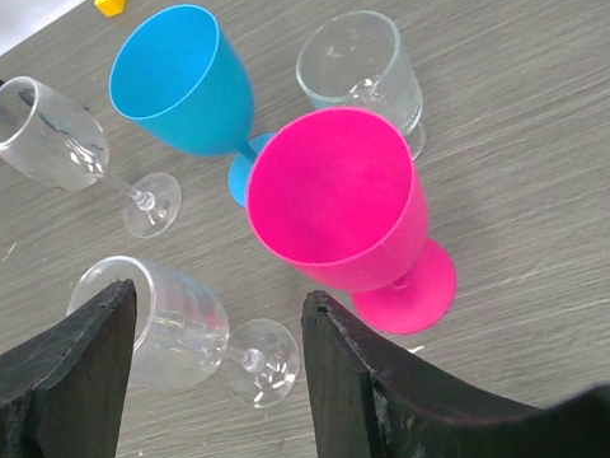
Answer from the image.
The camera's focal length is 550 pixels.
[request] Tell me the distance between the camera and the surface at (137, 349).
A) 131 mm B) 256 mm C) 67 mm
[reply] B
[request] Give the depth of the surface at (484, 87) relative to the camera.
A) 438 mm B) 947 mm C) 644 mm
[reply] A
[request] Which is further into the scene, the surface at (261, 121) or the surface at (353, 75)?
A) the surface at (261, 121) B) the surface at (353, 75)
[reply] A
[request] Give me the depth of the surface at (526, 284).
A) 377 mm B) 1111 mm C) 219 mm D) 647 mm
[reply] A
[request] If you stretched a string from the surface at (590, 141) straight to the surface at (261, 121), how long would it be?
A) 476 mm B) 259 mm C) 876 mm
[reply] B
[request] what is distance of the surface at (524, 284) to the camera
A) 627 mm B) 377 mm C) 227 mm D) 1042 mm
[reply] B
